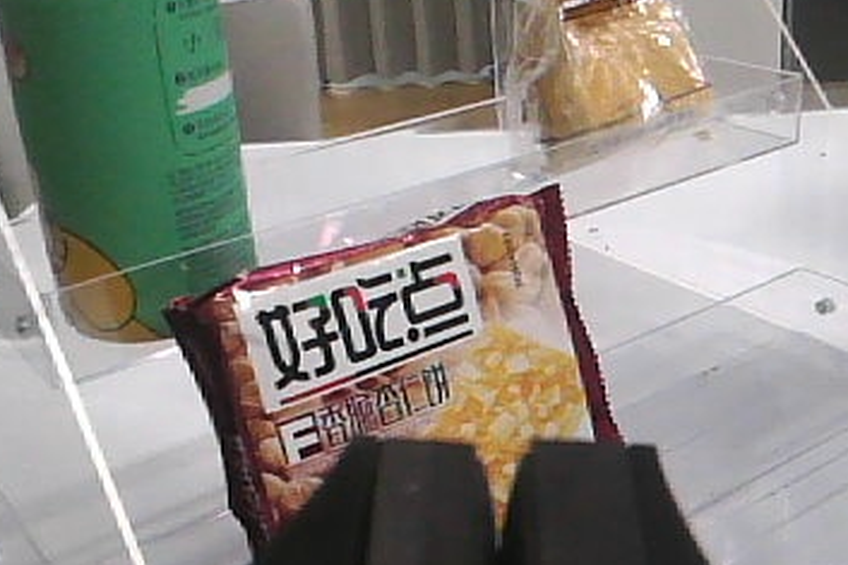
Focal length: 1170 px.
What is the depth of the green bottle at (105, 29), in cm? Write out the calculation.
Actual size ≈ 6.4 cm
Edge pixels: (6, 48), (221, 9)
Size in the image = sqrt((221 - 6)^2 + (48 - 9)^2) = 219 px
Depth = focal length * actual size / size in the image = 1170 * 6.4 / 219 = 34.2 cm
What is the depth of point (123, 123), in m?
0.355
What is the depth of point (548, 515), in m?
0.099
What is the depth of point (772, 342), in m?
0.570
